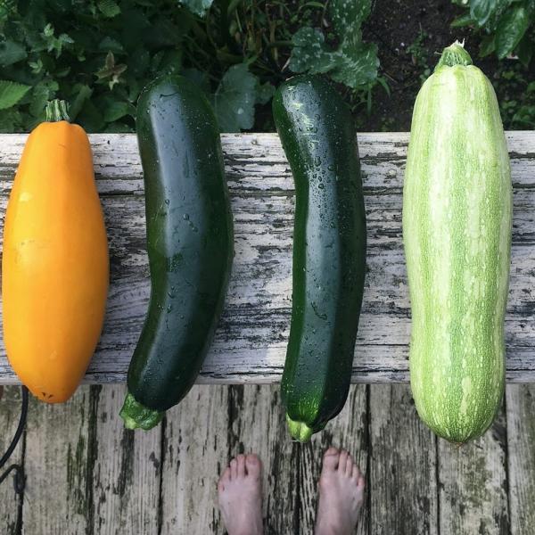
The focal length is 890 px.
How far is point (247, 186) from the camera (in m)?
0.625
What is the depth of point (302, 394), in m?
0.579
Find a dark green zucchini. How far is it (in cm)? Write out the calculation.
Pixel: (321, 250)
Edge pixels: (321, 78), (321, 426)
Apparent span = 426 - 78 = 348 px
Actual span ≈ 22.9 cm
Depth = focal length × actual span / apparent span = 890 × 22.9 / 348 = 58.6 cm
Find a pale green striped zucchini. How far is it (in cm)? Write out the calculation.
Pixel: (456, 249)
Edge pixels: (456, 43), (456, 441)
Apparent span = 441 - 43 = 398 px
Actual span ≈ 25.6 cm
Depth = focal length × actual span / apparent span = 890 × 25.6 / 398 = 57.2 cm
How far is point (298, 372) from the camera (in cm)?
58.0
